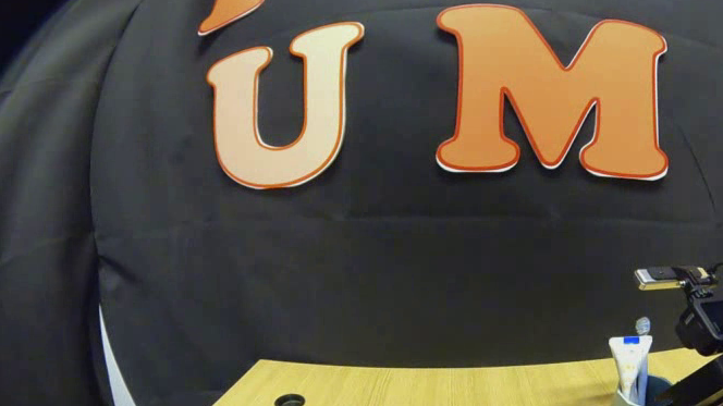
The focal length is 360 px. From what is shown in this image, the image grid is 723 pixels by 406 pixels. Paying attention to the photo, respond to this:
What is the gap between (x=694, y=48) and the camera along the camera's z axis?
35.8 centimetres

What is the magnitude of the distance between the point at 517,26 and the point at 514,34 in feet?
0.06

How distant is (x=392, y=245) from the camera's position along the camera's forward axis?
0.57m

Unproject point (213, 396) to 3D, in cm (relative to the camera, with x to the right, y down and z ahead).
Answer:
(-43.0, 52.0, 72.5)

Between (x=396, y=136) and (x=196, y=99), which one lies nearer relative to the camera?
(x=396, y=136)

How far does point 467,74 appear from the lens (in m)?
0.49

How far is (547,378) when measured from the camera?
495mm

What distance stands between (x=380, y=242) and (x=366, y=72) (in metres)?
0.32

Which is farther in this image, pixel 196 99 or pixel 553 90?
pixel 196 99

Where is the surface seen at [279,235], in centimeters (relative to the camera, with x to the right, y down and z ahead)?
(-15.1, 6.1, 62.4)

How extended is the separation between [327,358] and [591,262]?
554 mm

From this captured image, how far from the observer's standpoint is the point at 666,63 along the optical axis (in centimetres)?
38.7

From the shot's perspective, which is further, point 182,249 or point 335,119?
point 182,249

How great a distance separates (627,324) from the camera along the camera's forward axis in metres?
0.47

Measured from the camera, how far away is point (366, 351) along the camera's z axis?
0.62 metres

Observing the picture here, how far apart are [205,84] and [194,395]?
0.84 m

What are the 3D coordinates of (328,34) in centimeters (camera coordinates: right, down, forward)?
(-8.1, -33.8, 55.2)

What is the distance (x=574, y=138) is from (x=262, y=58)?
1.849ft

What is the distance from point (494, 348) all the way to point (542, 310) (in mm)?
124

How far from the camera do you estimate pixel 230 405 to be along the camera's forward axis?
51.4 cm

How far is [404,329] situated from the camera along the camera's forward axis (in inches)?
23.17
